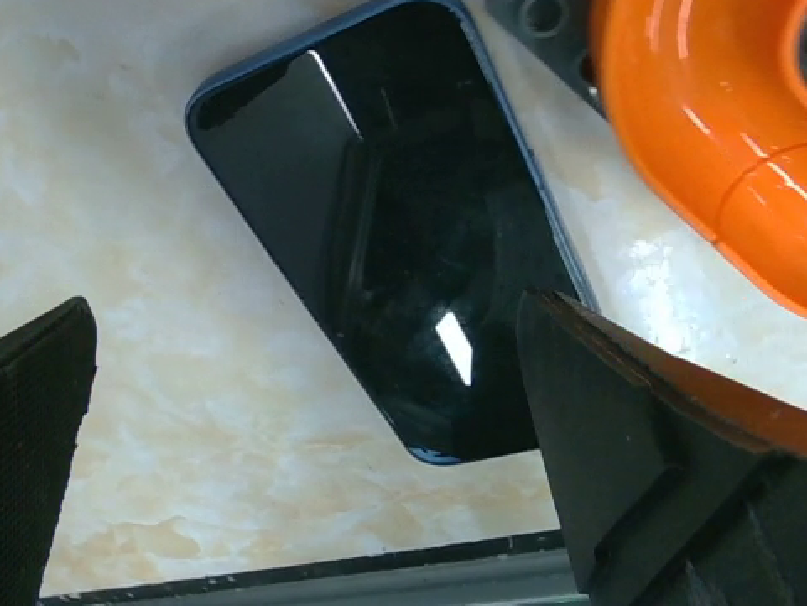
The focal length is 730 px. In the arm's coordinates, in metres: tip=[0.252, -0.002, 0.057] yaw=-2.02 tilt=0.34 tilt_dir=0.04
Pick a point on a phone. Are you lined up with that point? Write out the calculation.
Phone: pixel (354, 133)
Where the gripper would land: (341, 212)
Offset right in the image ~ 0.003 m
Offset up in the image ~ 0.022 m
Image right, in the arm's axes = (cos(yaw), sin(yaw)) = (cos(-2.02), sin(-2.02)) = (-0.434, -0.901)
Image up, in the arm's axes = (-sin(yaw), cos(yaw)) = (0.901, -0.434)
Move = offset right * image right + offset up * image up = 0.003 * (-0.434, -0.901) + 0.022 * (0.901, -0.434) = (0.019, -0.012) m
New position = tip + move = (0.252, -0.002) + (0.019, -0.012) = (0.271, -0.014) m
Length of the move = sqrt(0.019**2 + (-0.012)**2) = 0.022 m
Lined up (within 0.02 m)? 0.022 >= 0.02, so no
